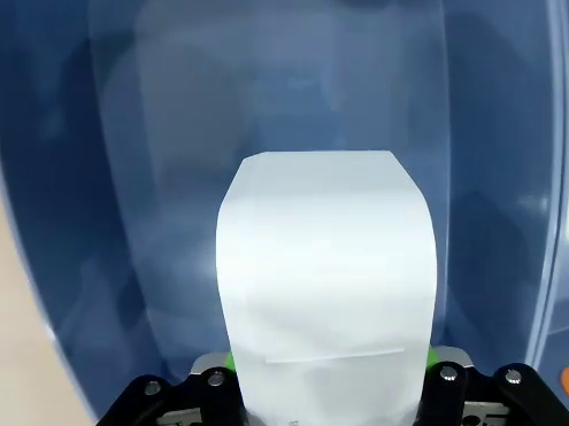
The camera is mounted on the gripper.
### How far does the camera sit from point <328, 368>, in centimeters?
9.1

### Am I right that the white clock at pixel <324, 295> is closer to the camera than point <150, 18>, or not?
Yes.

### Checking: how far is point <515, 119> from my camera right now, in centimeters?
14.3

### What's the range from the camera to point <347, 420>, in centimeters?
9.6

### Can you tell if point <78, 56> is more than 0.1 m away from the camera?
Yes.

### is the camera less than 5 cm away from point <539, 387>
No.

